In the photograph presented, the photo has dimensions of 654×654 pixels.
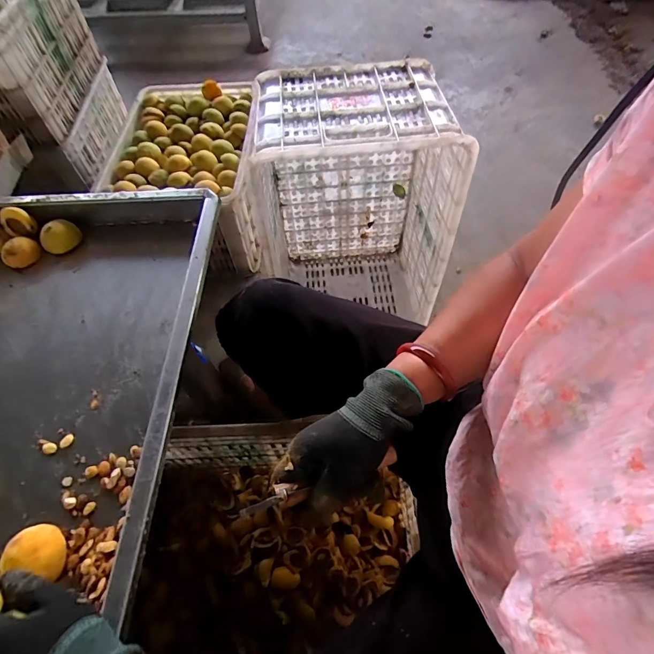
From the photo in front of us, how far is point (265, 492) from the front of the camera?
0.729 m

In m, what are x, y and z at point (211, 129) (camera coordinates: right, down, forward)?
(-0.308, -0.527, 1.077)

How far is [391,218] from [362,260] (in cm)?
14.5

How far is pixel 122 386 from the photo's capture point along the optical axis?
52.5 centimetres

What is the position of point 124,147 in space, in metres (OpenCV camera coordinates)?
(-0.535, -0.474, 1.064)

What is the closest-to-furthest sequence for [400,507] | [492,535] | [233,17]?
1. [492,535]
2. [400,507]
3. [233,17]

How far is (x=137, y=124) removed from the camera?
3.589 ft

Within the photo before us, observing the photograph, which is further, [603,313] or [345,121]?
[345,121]

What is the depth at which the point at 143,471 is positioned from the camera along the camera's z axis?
1.377ft

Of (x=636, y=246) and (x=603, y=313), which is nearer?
(x=636, y=246)

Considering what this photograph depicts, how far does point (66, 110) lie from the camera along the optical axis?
3.793 ft

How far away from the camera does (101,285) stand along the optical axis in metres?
0.620

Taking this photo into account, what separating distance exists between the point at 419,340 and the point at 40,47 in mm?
1268

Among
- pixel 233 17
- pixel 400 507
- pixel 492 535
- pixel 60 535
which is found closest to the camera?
pixel 492 535

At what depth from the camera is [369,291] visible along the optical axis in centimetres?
105.4

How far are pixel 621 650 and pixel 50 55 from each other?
4.972 ft

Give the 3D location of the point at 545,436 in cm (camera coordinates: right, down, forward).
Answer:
(15.0, 7.5, 27.6)

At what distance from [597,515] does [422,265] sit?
74.3 cm

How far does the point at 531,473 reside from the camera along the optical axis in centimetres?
29.2

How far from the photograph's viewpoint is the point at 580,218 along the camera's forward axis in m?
0.261

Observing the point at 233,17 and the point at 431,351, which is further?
the point at 233,17

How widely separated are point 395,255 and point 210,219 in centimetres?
62.1

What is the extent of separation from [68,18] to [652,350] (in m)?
1.578
